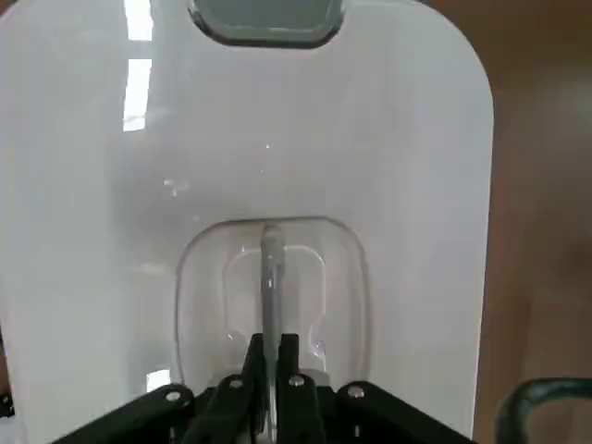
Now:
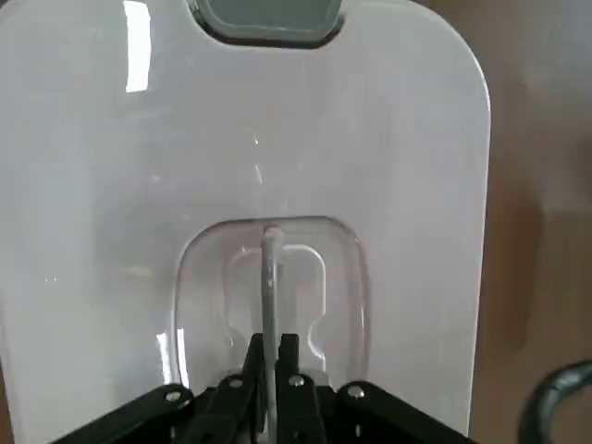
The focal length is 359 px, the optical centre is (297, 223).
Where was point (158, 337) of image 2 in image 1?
hidden
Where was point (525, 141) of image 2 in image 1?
[517, 255]
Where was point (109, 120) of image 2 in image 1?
hidden
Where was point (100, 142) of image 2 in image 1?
hidden
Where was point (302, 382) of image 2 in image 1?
on the gripper
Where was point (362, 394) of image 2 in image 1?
on the gripper
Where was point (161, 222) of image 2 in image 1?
hidden
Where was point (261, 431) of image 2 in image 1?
on the gripper
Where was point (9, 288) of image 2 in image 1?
hidden
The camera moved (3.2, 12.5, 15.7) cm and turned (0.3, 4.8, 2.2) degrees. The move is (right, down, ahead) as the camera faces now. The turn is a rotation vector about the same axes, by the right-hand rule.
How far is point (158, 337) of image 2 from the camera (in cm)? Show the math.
Match in image 1: hidden, so can't triangulate
Depth by eye ≈ 16.1 cm
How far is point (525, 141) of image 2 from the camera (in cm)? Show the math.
Match in image 1: (517, 255)
Lens distortion: small
With the camera's turn undone = (517, 255) rotated by (-0.3, -4.8, -2.2) degrees = (479, 248)
Parallax in y = 248 - 141 = 107 px
Pixels from centre = 248 - 223 = 25 px
Depth = (focal length · move down - pixels from centre · move ahead) / parallax = (359 · 12.5 - 25 · 15.7) / 107 = (4487.5 - 392.5) / 107 = 4095 / 107 = 38.3 cm
